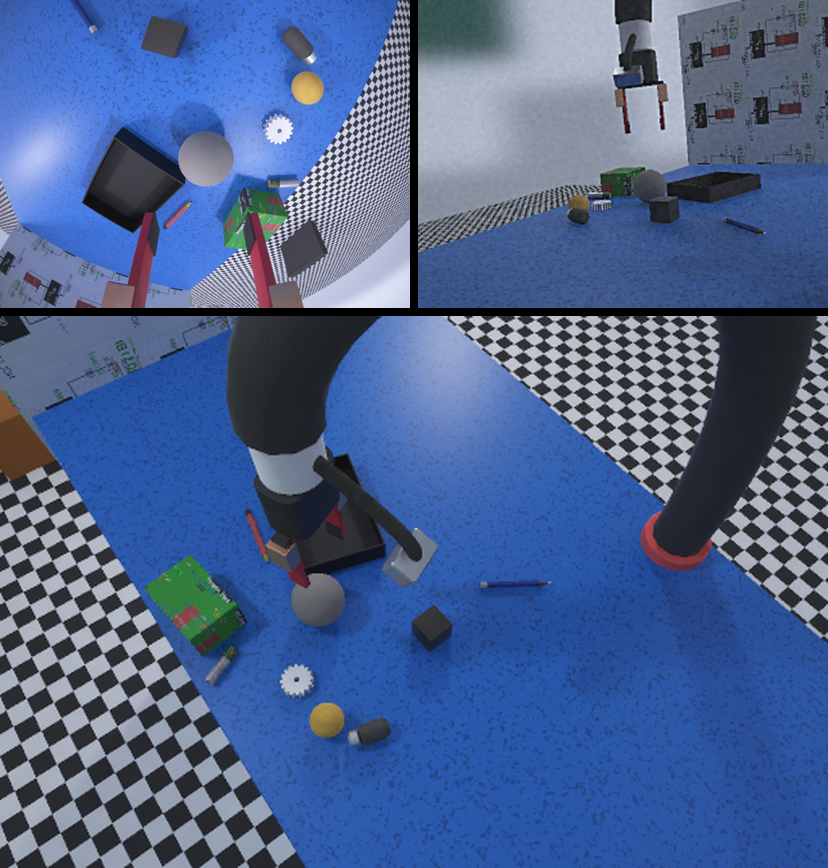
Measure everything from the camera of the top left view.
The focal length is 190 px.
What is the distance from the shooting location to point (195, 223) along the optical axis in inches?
13.56

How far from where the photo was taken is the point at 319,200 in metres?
1.549

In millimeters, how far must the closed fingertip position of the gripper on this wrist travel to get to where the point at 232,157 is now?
105

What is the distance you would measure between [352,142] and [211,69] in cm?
157.9

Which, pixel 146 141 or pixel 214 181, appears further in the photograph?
pixel 146 141

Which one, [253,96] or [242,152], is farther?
[242,152]

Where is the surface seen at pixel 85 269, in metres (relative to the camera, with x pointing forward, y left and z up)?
(0.456, 0.393, -0.378)

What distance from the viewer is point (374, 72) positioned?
0.923m

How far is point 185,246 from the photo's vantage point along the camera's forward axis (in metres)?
0.390

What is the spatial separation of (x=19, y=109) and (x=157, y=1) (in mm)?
303

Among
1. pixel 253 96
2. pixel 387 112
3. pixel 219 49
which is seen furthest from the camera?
pixel 387 112

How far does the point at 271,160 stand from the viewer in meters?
0.270

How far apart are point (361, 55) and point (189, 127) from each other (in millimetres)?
272

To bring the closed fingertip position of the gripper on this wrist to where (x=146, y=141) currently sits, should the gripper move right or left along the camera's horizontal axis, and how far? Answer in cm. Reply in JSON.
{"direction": "left", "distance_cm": 7.9}

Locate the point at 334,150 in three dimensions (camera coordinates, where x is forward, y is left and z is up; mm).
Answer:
(1272, -1030, 28)

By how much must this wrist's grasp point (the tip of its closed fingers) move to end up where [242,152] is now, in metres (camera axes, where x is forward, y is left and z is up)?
(0.136, -0.055, 0.049)

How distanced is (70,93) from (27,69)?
4.24 inches

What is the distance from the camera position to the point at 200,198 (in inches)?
12.18

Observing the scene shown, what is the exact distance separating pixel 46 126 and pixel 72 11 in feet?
0.610

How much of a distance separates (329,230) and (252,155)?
2315mm

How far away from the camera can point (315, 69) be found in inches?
7.84

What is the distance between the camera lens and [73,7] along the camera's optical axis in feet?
0.501

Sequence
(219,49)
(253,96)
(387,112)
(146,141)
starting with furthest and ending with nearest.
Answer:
(387,112) > (146,141) > (253,96) > (219,49)

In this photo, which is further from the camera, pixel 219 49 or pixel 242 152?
pixel 242 152

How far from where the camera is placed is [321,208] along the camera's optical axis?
161.3cm

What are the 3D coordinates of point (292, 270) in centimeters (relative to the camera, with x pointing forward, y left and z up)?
(156.9, -90.2, -120.0)
